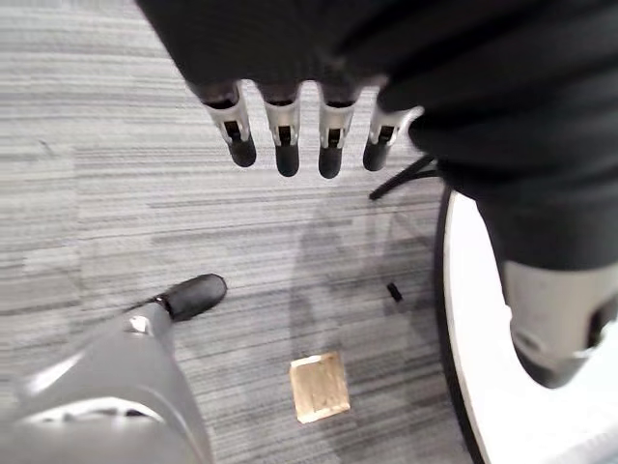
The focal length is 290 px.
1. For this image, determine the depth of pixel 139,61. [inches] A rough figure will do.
Approximately 26 inches.
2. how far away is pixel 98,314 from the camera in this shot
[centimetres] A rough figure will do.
I'd say 53 centimetres.
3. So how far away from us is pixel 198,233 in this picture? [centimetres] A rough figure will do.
About 61 centimetres.
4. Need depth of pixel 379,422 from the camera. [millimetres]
615 millimetres, roughly.
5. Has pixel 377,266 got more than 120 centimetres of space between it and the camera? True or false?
false
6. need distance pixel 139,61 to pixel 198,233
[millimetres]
About 417 millimetres apart.
